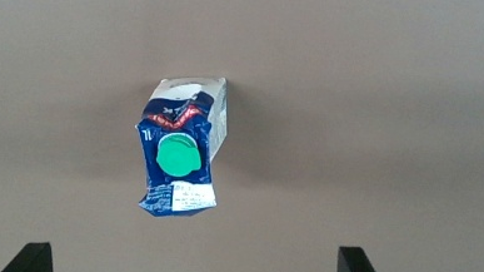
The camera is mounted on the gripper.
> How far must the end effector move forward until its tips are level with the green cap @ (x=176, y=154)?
about 209 mm
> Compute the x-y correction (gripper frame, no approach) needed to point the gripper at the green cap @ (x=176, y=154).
30 mm left and 20 mm down
